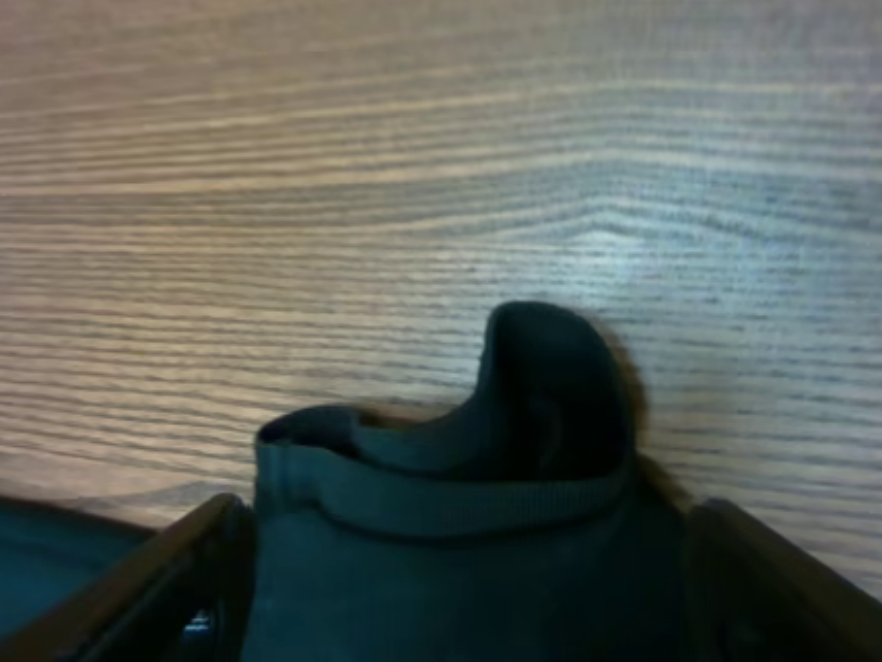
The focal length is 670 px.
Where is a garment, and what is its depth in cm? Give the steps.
Pixel: (470, 531)
Edges: (258, 481), (646, 481)
Size in pixels = 646 - 258 = 388 px
True size ≈ 11.0 cm
Distance from the camera = focal length · true size / size in pixels = 670 · 11.0 / 388 = 19.0 cm
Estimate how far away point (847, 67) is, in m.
0.17
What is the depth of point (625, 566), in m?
0.17
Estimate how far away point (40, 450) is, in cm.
23.1
